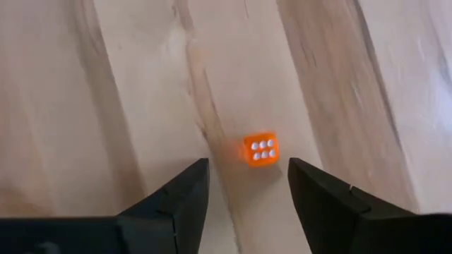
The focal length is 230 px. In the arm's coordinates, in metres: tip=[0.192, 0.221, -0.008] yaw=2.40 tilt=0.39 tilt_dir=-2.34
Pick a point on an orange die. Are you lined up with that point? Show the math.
Orange die: at (260, 149)
Where the gripper would land: (252, 165)
Offset right in the picture ≈ 0.004 m
Offset up in the picture ≈ 0.008 m
Picture right, in the arm's axes = (cos(yaw), sin(yaw)) = (cos(2.40), sin(2.40)) = (-0.737, 0.675)
Picture up, in the arm's axes = (-sin(yaw), cos(yaw)) = (-0.675, -0.737)
Move = offset right * picture right + offset up * picture up = 0.004 * (-0.737, 0.675) + 0.008 * (-0.675, -0.737) = (-0.008, -0.003) m
Target = tip + move = (0.192, 0.221) + (-0.008, -0.003) = (0.184, 0.218) m
Length of the move = sqrt((-0.008)^2 + (-0.003)^2) = 0.009 m
Lined up (within 0.02 m)? 0.009 < 0.02, so yes
